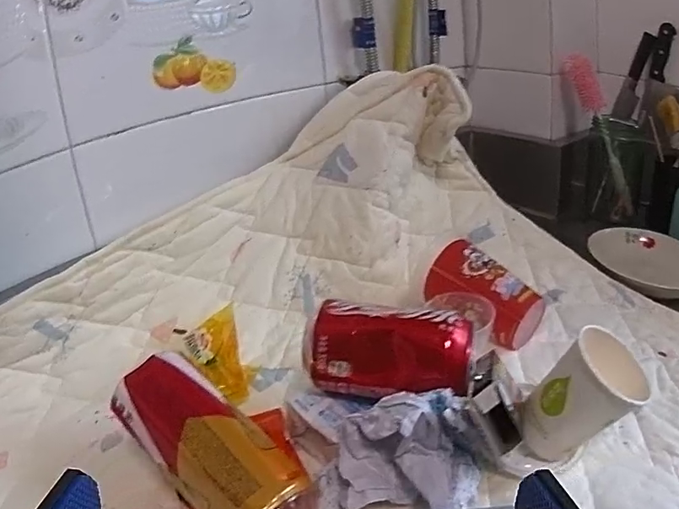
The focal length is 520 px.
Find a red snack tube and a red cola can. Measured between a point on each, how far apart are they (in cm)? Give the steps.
Red snack tube: pixel (486, 291), depth ~ 45.3 cm
Red cola can: pixel (385, 347), depth ~ 33.2 cm
Offset in the image plane ~ 12.2 cm
Depth offset = 45.3 - 33.2 = 12.1 cm
Straight-line distance = sqrt(offset in the image plane**2 + depth offset**2) = sqrt(12.2**2 + 12.1**2) = 17.2 cm
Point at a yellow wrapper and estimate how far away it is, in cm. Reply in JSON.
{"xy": [216, 345], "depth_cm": 44.7}
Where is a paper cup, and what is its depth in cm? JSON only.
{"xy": [591, 396], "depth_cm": 28.9}
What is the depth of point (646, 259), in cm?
59.8
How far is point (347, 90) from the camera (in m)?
0.587
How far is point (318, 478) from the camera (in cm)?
33.6
